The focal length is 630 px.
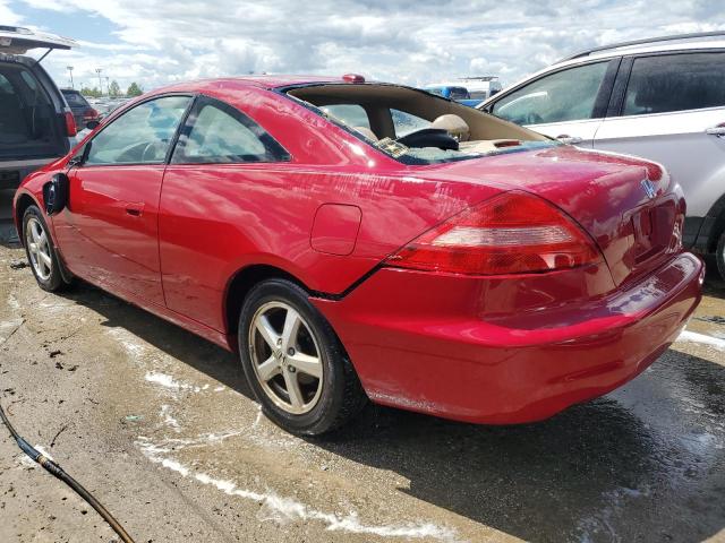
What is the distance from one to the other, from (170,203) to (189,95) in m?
0.59

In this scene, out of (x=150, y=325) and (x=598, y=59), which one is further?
(x=598, y=59)

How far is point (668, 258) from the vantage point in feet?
8.34

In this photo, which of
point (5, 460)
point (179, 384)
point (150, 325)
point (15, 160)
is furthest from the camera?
point (15, 160)

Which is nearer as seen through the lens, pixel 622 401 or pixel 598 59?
pixel 622 401

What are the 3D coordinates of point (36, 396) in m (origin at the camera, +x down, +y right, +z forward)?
(0.62, -1.61, 3.11)

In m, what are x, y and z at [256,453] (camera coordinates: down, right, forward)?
(0.75, -0.44, 2.59)

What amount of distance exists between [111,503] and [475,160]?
1.84m

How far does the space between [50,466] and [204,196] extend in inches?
49.4

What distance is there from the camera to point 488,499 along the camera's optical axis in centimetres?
227

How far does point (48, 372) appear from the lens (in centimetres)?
337

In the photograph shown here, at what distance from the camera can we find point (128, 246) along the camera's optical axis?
3.32 metres

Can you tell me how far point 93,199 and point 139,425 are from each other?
146 centimetres

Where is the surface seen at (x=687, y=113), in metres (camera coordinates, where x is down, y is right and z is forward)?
(-1.13, 2.32, 4.50)

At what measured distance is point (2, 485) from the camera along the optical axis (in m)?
2.38

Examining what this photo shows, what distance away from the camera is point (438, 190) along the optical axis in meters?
2.05

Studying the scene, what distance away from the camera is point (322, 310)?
2307mm

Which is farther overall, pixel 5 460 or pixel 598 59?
pixel 598 59

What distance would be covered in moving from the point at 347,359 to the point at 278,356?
1.25 ft

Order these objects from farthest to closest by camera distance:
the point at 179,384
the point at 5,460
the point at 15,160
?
1. the point at 15,160
2. the point at 179,384
3. the point at 5,460

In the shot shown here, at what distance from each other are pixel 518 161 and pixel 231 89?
1376 millimetres

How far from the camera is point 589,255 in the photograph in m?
2.03

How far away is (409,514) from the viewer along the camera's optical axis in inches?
86.5
